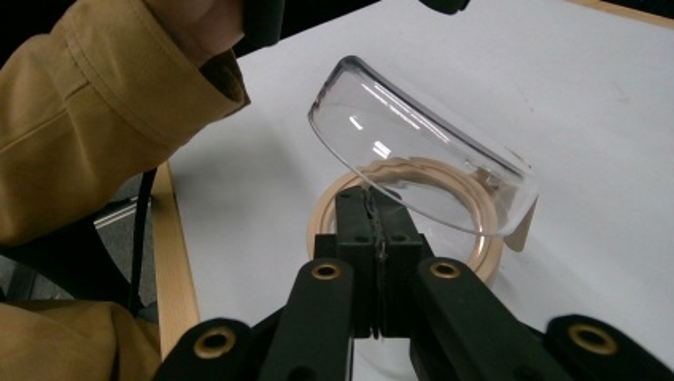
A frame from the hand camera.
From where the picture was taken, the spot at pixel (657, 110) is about twenty-eight centimetres away.
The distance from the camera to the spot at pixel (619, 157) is twenty-five centimetres.
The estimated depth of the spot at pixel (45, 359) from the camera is eighteen centimetres.
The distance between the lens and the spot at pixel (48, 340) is nineteen centimetres.
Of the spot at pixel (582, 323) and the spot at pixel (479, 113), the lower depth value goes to the spot at pixel (582, 323).
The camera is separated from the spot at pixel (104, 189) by twenty-four centimetres.
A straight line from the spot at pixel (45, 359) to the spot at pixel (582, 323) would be twenty-four centimetres long.
